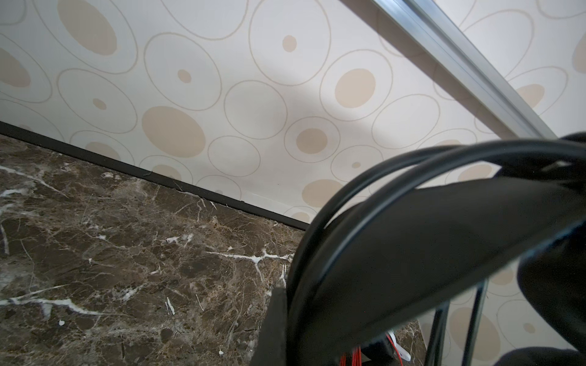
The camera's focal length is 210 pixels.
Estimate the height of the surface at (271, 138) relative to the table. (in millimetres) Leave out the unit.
173
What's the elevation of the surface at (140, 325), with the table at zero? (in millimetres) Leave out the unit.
0
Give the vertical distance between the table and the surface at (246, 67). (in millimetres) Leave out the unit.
262
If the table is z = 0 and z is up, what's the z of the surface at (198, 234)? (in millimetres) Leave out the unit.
0
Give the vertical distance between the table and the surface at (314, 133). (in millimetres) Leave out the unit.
222
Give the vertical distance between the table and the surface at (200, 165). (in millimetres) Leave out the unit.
40
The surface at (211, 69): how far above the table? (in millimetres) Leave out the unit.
235
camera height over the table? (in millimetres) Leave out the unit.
406
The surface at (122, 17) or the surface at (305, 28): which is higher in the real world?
surface at (305, 28)
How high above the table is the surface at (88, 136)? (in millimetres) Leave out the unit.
17
